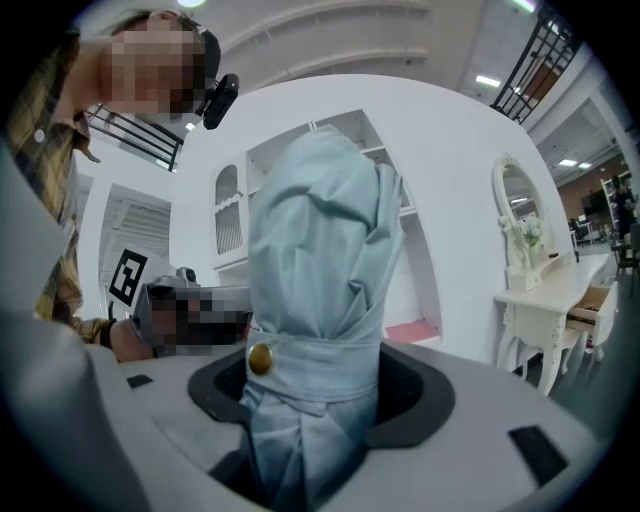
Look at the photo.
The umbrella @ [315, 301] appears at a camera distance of 7.0 cm.
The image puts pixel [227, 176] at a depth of 73.3 cm.
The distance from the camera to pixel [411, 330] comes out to 58.5 cm.
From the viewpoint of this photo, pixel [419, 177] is 64.3 cm away.
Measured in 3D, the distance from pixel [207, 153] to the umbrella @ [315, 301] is 199.9 cm.
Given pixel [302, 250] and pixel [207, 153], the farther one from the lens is pixel [207, 153].
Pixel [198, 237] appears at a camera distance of 109.5 cm.
